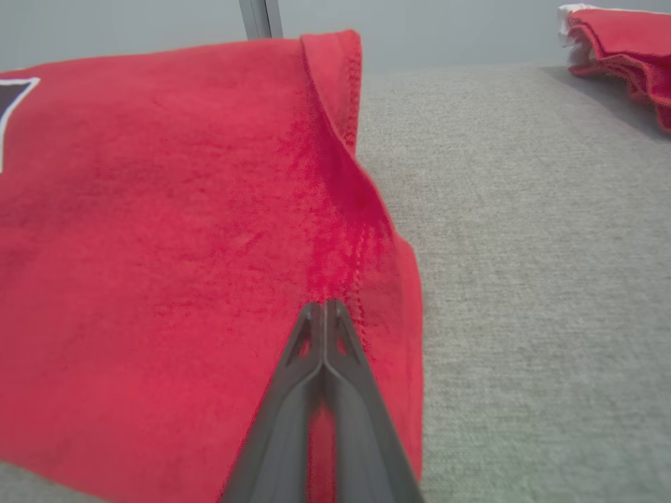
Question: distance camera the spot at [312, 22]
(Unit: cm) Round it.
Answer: 54

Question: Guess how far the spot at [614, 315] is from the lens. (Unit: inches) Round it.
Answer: 4

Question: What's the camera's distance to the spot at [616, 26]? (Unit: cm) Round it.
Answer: 22

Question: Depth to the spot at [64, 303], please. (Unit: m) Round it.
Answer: 0.10

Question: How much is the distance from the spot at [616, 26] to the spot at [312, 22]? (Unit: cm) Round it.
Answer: 43

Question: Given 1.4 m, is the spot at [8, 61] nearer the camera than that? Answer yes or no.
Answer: Yes

